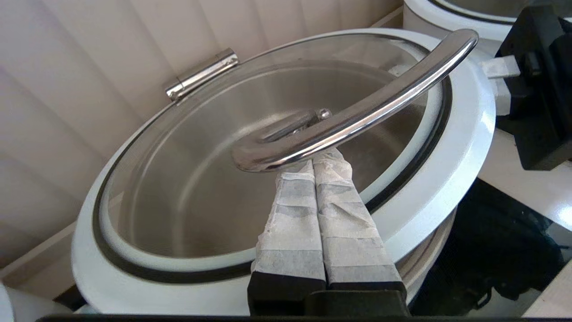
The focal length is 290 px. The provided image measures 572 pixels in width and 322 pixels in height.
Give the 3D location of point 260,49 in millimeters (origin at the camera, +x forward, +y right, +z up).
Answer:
(465, -42, 187)

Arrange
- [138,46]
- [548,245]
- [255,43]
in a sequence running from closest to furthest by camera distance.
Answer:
1. [548,245]
2. [138,46]
3. [255,43]

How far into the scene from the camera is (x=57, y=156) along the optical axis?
38.9cm

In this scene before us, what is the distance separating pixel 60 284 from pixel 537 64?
575 millimetres

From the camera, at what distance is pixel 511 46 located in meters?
0.223

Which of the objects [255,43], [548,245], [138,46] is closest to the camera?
[548,245]

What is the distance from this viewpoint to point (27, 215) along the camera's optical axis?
0.404 meters

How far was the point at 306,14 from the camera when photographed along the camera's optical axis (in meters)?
0.473

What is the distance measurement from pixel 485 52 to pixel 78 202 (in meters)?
0.601

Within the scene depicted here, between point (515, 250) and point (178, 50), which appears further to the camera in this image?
point (178, 50)

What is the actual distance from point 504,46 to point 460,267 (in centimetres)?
20.9

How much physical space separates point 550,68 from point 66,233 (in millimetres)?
571

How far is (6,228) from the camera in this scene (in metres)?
0.396

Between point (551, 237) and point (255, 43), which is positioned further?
point (255, 43)

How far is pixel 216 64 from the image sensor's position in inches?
15.86

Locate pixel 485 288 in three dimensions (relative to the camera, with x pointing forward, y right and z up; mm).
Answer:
(275, 191, -118)

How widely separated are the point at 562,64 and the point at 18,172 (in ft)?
1.835

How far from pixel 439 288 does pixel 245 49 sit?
16.09 inches

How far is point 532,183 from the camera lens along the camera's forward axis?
32.8 centimetres

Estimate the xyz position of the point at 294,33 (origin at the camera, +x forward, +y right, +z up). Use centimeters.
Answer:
(48.1, 1.3, 22.1)

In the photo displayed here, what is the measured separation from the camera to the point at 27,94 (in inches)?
13.34

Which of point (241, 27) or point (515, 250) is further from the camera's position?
point (241, 27)

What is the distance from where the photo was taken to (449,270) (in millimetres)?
292
